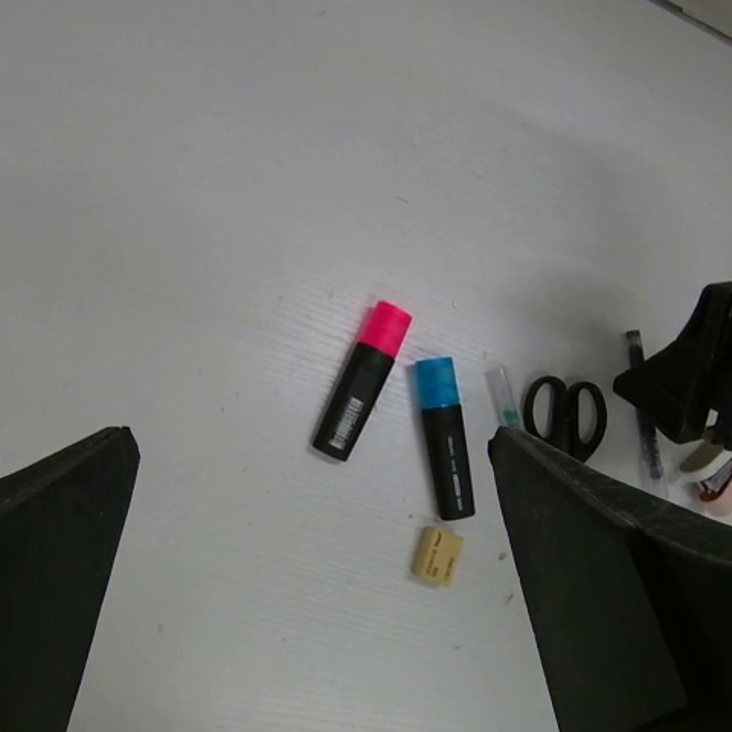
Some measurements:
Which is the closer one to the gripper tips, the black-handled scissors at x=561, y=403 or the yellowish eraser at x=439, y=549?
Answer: the yellowish eraser
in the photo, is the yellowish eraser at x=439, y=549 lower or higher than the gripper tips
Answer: lower
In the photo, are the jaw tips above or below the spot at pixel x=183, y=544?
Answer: above
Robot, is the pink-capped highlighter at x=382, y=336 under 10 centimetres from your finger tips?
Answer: no
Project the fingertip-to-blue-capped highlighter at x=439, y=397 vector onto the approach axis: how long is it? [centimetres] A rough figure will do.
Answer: 15 centimetres
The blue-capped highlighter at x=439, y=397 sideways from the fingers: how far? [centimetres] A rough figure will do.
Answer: 7 centimetres right
